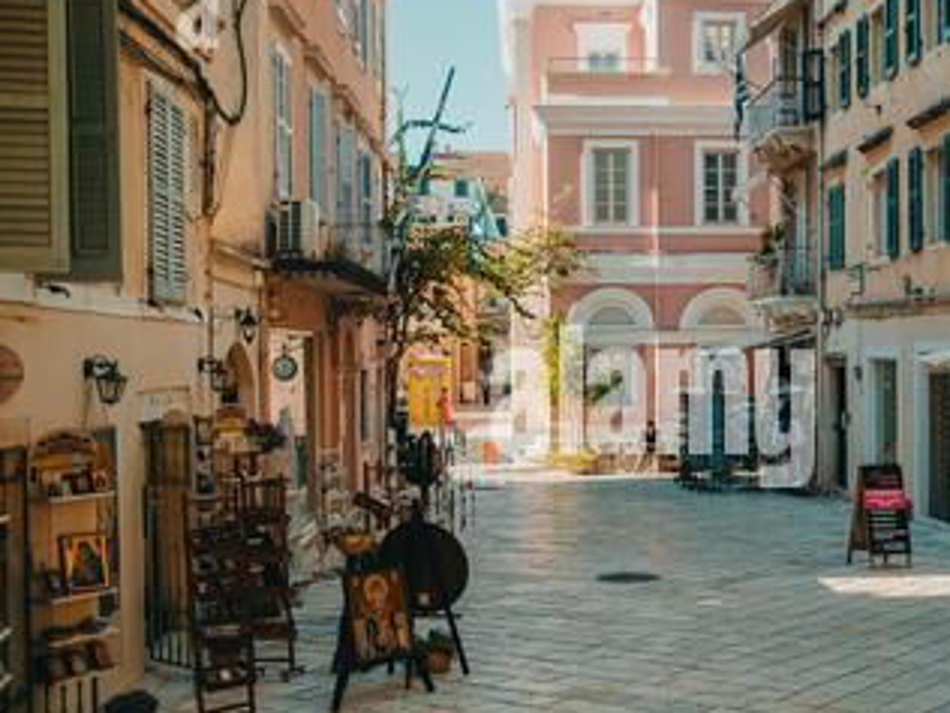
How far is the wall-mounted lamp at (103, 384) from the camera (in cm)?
1049.2
